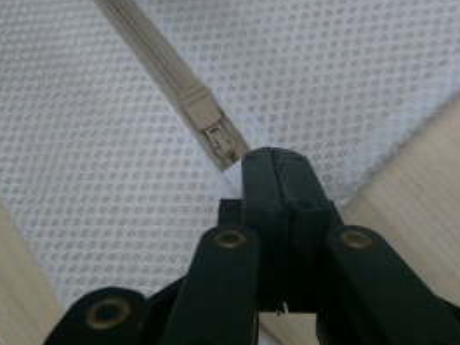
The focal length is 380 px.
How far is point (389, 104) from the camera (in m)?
0.129
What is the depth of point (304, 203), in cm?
7.0
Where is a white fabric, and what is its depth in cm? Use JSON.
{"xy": [332, 40], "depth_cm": 13.4}
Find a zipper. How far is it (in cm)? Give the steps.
Position in the image: (186, 92)
Endpoints: (139, 58), (164, 39)
Apparent span = √((164 − 139)² + (58 − 39)²) = 31 px
True span ≈ 1.2 cm
Depth = focal length × true span / apparent span = 380 × 1.2 / 31 = 14.7 cm
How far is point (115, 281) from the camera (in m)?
0.130
